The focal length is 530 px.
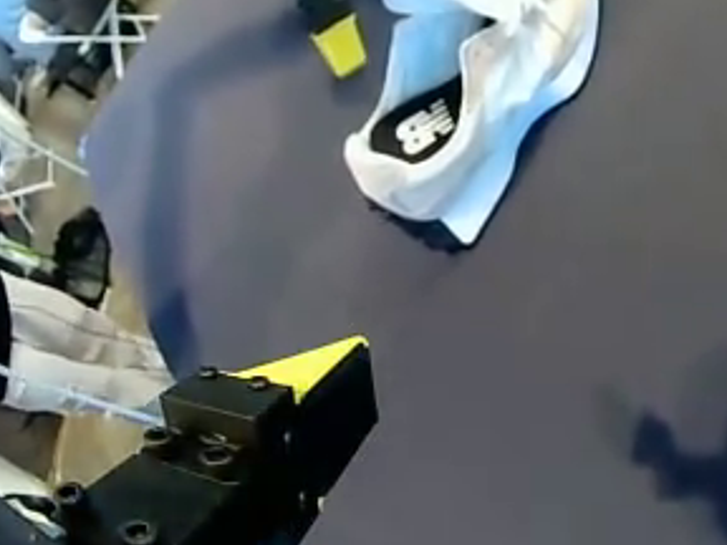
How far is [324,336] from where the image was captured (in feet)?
1.62

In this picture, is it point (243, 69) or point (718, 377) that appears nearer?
point (718, 377)

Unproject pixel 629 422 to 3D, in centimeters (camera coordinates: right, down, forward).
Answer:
(17.1, 11.1, 32.4)

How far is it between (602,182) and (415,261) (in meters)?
0.17

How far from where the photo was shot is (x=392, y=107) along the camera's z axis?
397mm

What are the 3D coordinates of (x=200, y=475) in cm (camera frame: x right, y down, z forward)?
(-2.5, 2.9, 7.1)

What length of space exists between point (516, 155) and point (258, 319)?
12.23 inches

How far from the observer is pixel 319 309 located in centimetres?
50.5

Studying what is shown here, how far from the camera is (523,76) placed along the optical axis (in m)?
0.36

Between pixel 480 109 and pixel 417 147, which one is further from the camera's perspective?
pixel 417 147

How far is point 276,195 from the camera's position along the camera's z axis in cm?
57.5

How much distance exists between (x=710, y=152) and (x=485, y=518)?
32.8cm

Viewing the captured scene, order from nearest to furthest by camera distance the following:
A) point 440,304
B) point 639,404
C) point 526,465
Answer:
point 639,404 < point 526,465 < point 440,304

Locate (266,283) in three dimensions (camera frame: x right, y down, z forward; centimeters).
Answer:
(-10.3, 1.5, 55.5)

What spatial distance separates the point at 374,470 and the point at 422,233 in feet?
0.69

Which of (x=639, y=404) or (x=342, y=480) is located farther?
(x=342, y=480)

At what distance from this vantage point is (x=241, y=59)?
27.33 inches

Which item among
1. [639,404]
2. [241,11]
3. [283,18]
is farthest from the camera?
[241,11]

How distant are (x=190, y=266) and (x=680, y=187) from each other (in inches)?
21.66

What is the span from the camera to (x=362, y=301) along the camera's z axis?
0.48 metres

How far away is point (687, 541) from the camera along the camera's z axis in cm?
28.4

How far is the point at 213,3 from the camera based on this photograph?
809 mm

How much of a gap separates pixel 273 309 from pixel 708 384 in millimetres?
399
